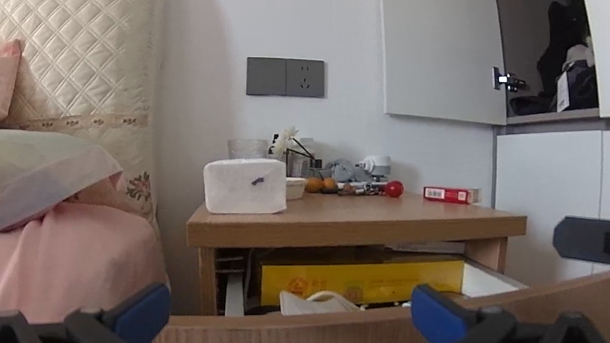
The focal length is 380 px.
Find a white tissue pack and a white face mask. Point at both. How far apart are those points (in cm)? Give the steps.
White tissue pack: at (246, 186), depth ≈ 40.7 cm
White face mask: at (316, 302), depth ≈ 39.7 cm
Gap in the image plane ≈ 14.8 cm
Depth gap = 40.7 − 39.7 = 1.0 cm
Straight-line distance = √(gap in the image plane² + depth gap²) = √(14.8² + 1.0²) = 14.8 cm
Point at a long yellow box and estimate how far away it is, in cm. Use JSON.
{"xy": [361, 276], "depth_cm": 43.6}
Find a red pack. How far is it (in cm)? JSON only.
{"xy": [450, 195], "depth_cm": 55.9}
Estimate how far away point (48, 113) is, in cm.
59.0
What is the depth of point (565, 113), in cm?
64.6
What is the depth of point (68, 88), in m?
0.597
